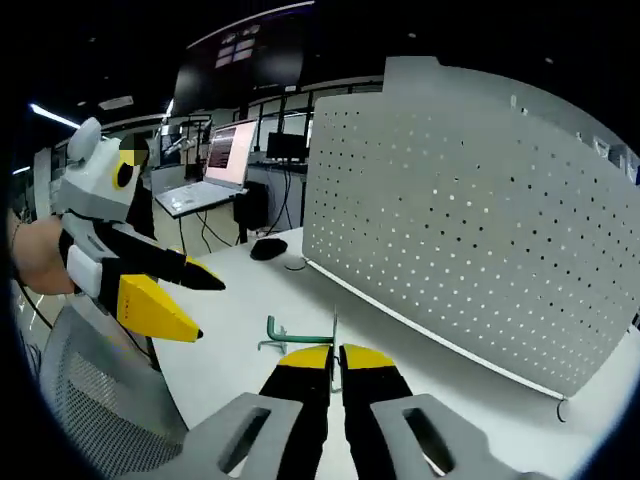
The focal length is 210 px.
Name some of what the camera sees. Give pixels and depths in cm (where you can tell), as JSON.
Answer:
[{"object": "perforated panel", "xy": [470, 210], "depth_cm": 23.3}, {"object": "green hook", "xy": [300, 338]}, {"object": "glowing laptop screen", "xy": [222, 152], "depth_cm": 67.8}]

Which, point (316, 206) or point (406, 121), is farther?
point (316, 206)

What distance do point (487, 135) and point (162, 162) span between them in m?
5.155

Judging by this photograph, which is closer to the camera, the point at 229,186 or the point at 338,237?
the point at 338,237

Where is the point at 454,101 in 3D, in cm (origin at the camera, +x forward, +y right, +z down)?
(19.9, 16.4, -19.3)

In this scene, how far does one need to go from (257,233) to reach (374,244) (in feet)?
7.215

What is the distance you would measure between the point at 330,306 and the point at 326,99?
1.312 ft

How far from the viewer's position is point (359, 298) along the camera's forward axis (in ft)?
1.332

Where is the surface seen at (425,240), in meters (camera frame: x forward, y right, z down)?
(0.292, 0.139, -0.007)

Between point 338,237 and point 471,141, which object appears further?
point 338,237

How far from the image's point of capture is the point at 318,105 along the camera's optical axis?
36.0 centimetres

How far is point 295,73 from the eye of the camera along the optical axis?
412 mm

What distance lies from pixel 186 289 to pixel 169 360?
176 mm

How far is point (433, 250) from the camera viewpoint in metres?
0.286

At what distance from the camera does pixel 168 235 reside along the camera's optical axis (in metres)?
1.968

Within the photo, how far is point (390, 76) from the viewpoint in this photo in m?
2.240

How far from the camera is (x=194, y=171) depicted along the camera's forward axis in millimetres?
3761

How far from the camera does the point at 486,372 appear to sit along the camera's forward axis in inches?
9.15
